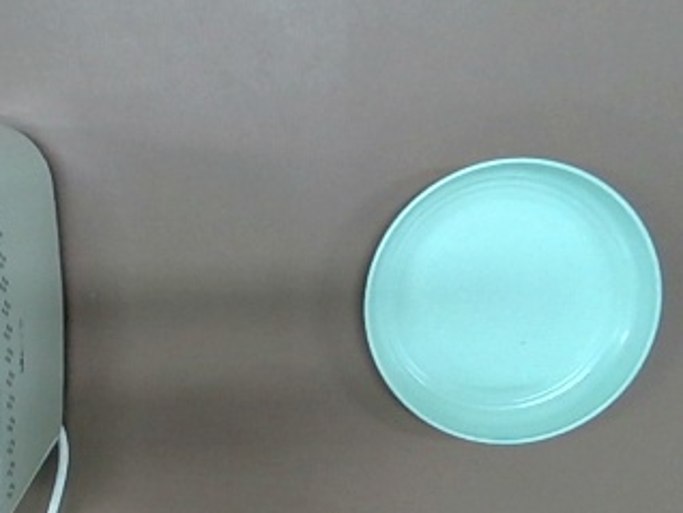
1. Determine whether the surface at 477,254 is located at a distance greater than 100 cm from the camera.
No.
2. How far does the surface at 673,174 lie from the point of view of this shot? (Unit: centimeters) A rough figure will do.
61
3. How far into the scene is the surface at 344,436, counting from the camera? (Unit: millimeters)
615
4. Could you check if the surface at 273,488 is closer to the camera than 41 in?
Yes.
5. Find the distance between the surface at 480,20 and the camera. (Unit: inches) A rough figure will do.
23
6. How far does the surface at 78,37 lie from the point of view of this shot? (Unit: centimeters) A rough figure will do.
55
